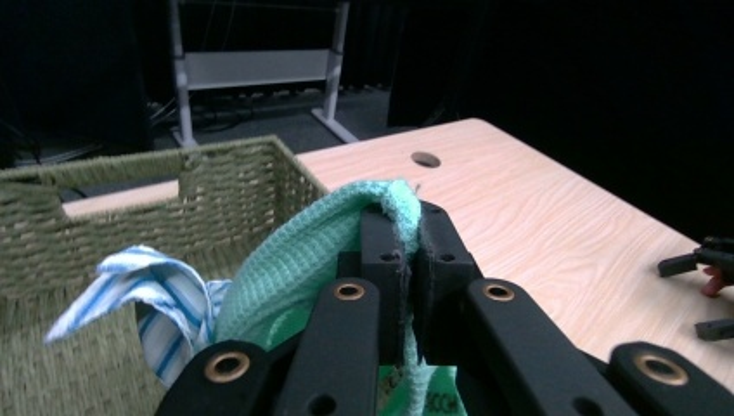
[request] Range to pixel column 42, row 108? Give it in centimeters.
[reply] Close to 128.2 centimeters.
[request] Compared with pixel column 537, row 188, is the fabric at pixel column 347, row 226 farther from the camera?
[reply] Nope
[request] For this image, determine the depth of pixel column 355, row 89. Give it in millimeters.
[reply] Approximately 2590 millimeters.
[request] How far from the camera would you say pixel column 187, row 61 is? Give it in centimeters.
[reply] Looks like 153.3 centimeters.
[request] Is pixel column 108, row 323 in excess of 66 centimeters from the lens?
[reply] Nope
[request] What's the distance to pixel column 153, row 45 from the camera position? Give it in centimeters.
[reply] Depth: 160.9 centimeters.
